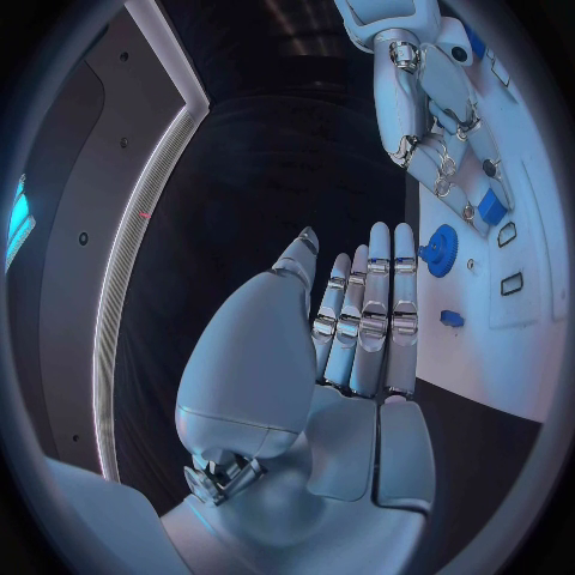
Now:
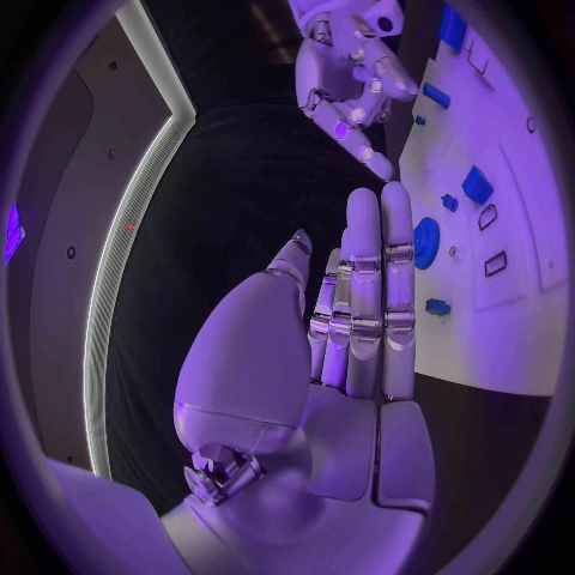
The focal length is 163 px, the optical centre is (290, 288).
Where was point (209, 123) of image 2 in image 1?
[222, 114]
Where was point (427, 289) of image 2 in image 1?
[441, 298]
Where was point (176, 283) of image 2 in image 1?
[187, 272]
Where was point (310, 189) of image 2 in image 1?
[325, 184]
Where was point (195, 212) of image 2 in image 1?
[208, 202]
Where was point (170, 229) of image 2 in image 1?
[182, 218]
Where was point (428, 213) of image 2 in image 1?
[447, 220]
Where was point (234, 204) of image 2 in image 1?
[247, 195]
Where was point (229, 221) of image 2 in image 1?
[242, 212]
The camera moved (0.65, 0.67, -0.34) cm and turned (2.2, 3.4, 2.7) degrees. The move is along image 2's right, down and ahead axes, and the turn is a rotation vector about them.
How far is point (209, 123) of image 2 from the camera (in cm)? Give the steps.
Match in image 1: (222, 114)
Lens distortion: too large to triangulate
Depth ~ 95.1 cm
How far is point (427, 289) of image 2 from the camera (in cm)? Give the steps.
Match in image 1: (441, 298)
Lens distortion: too large to triangulate
Depth ~ 17.4 cm
